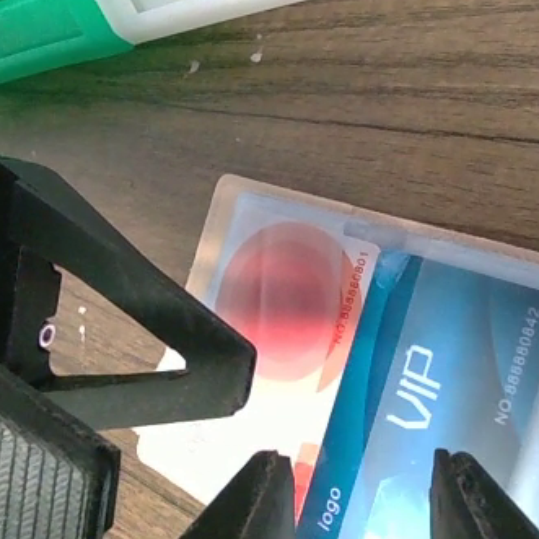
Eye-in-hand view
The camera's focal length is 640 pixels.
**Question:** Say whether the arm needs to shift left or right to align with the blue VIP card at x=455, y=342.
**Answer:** For the blue VIP card at x=455, y=342, it's right.

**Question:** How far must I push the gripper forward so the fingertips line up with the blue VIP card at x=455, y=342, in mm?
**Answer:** 61 millimetres more.

